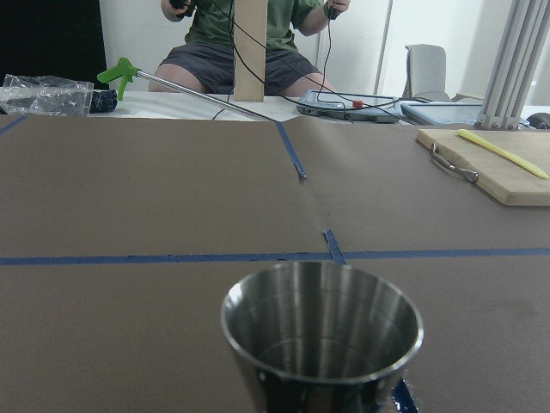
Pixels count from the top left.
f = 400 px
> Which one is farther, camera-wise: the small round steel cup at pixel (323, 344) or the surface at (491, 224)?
The surface at (491, 224)
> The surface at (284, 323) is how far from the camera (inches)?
7.8 inches
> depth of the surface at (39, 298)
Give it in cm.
26.7 centimeters
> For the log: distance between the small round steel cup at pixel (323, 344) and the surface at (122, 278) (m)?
0.164 meters
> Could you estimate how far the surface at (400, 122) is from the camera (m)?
1.129 meters
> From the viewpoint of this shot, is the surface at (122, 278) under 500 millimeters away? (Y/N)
Y
